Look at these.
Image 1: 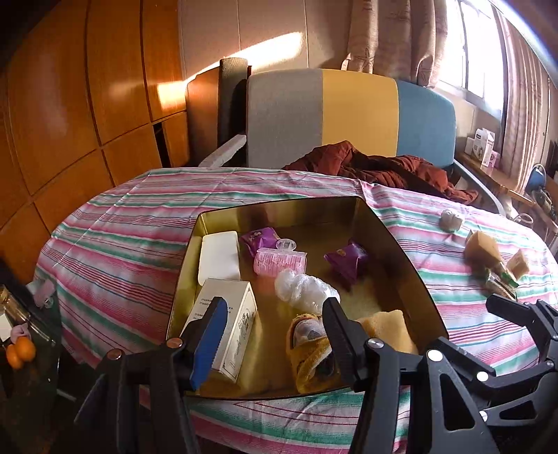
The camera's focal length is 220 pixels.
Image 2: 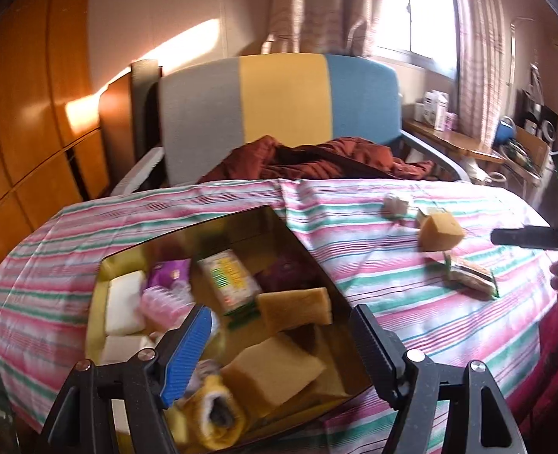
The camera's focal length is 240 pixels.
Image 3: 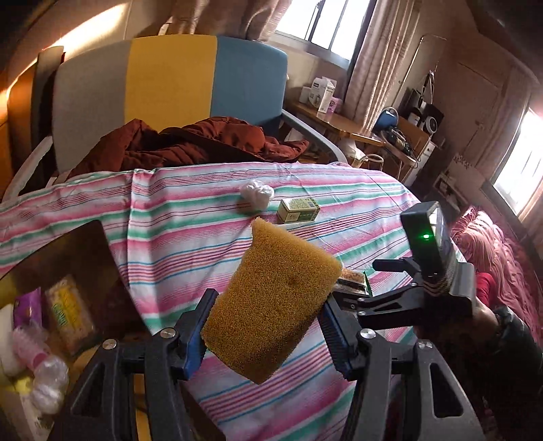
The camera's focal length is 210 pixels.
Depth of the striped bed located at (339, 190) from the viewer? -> approx. 50 centimetres
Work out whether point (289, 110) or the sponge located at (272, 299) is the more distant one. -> point (289, 110)
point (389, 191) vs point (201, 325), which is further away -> point (389, 191)
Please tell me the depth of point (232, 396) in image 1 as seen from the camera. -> approx. 17 centimetres
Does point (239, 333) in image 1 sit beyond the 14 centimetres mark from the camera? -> yes
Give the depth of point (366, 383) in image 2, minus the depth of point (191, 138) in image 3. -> -28 centimetres
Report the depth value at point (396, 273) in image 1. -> approx. 26 centimetres
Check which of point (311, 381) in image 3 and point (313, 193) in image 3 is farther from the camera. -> point (313, 193) in image 3
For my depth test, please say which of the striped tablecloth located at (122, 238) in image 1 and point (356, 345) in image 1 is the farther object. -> the striped tablecloth located at (122, 238) in image 1
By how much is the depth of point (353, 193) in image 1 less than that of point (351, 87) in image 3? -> 71 centimetres
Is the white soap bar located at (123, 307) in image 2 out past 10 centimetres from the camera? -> yes
